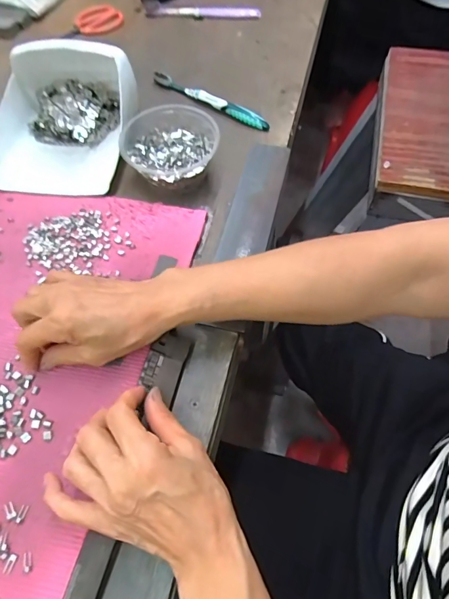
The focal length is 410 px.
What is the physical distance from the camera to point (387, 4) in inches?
36.82

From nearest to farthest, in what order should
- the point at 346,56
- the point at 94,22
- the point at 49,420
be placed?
the point at 49,420, the point at 94,22, the point at 346,56

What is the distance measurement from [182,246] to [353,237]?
172mm

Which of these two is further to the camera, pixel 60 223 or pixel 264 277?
pixel 60 223

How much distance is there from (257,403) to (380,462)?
588 mm

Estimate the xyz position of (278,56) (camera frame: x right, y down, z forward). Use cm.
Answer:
(7.9, -35.3, 59.0)

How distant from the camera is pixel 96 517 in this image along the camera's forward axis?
27.0 centimetres

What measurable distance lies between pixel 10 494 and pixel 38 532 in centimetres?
3.7

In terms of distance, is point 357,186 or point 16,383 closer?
point 16,383

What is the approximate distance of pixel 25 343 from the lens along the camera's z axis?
31.4 centimetres

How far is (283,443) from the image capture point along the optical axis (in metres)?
1.01

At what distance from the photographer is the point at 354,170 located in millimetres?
845

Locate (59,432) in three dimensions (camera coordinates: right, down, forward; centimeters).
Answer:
(-13.6, 10.9, 33.3)

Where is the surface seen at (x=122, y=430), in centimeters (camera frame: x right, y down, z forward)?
(-6.8, 8.7, 27.0)

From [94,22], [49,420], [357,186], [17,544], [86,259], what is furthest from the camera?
[357,186]

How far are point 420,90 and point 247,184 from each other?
1.108 ft

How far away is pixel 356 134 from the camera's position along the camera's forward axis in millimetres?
770

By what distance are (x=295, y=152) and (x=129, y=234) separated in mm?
1154

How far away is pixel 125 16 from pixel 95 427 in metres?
0.66

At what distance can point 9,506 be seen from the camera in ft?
1.00

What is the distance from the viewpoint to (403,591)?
33.1 centimetres

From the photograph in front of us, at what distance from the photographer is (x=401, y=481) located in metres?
0.43

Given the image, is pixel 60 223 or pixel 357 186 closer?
pixel 60 223
